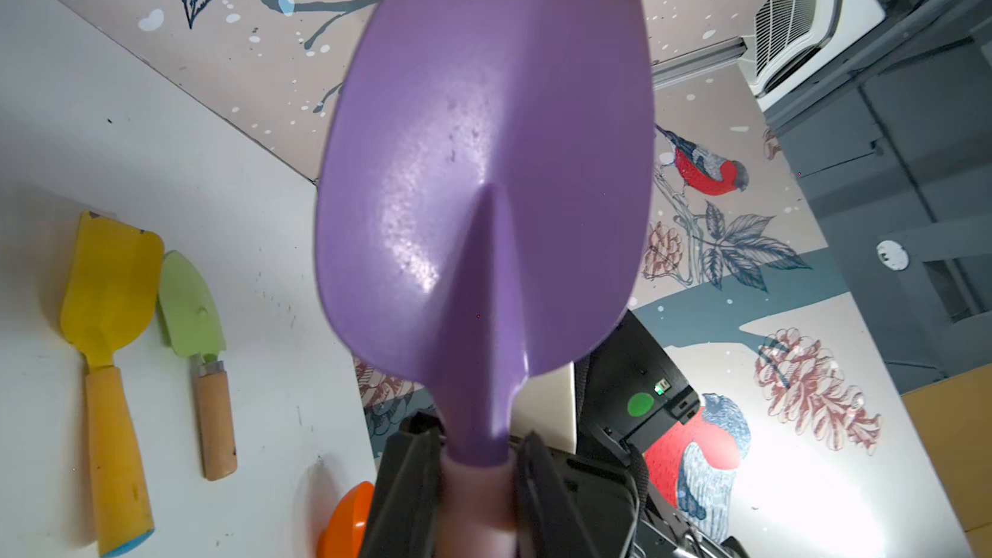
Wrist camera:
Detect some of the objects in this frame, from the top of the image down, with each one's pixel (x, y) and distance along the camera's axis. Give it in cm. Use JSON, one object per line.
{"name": "yellow garden trowel", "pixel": [109, 299], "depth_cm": 28.4}
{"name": "yellow garden trowel", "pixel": [190, 316], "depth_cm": 35.4}

